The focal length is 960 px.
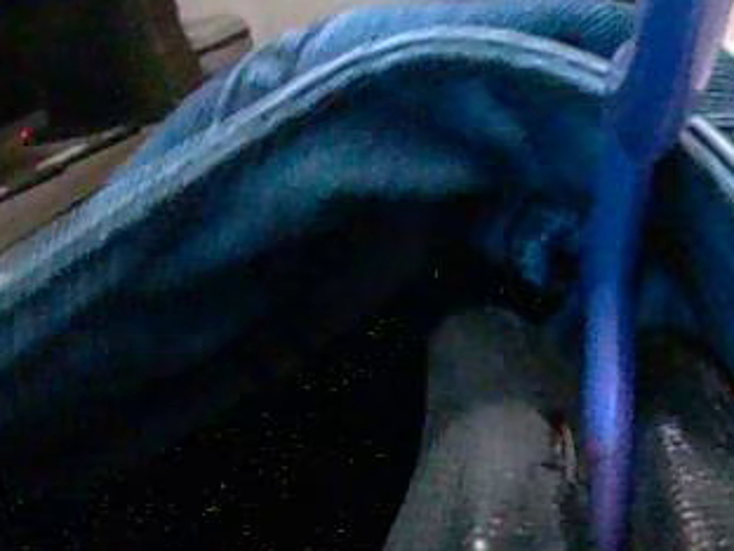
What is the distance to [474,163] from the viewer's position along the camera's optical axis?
9.4 centimetres

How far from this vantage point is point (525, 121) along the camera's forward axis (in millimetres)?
87

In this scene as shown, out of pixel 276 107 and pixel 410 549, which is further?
pixel 276 107

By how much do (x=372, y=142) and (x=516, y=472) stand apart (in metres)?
0.041

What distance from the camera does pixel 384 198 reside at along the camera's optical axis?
10.1cm

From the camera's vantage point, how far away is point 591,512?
69 mm

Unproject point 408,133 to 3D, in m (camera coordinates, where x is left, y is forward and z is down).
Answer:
(-0.004, 0.095, -0.014)

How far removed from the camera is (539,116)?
0.280ft

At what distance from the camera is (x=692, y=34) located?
0.066 meters

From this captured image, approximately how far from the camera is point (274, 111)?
0.094 metres

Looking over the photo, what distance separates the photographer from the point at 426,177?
0.099 meters

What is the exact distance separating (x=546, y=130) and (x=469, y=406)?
27 mm

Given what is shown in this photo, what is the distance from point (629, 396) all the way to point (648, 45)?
2.8 centimetres

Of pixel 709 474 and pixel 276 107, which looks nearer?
pixel 709 474

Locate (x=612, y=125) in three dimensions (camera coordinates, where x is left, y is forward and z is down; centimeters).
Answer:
(-2.0, 7.6, -1.2)

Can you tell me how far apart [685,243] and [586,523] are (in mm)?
26

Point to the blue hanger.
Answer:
[657,93]
